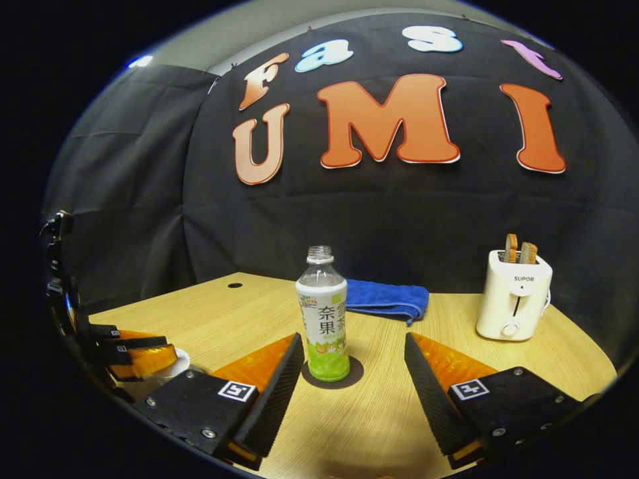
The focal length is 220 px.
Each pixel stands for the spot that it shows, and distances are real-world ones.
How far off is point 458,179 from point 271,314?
0.53m

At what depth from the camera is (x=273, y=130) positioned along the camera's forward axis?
22.89 inches

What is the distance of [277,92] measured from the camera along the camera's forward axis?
56.3cm

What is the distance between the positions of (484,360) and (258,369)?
316 millimetres

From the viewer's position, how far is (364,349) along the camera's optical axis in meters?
0.30

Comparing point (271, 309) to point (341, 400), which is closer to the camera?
point (341, 400)

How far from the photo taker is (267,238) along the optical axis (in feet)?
2.19

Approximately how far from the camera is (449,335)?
0.939 ft

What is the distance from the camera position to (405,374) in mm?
220

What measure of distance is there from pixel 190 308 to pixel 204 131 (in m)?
0.84

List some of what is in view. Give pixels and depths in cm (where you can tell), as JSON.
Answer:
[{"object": "water bottle", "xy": [323, 315]}, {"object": "toaster", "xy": [514, 297], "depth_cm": 20.5}, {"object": "dark coaster", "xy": [349, 378], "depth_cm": 22.9}]

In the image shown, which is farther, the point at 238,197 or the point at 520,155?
the point at 238,197

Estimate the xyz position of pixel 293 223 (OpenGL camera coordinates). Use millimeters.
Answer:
(-74, 51, -610)

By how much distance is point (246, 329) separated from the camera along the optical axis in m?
0.39

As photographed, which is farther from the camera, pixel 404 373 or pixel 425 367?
pixel 404 373

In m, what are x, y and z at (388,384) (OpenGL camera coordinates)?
(0.080, -0.213, -0.206)

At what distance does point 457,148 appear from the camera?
13.80 inches

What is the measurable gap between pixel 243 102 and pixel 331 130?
0.47m
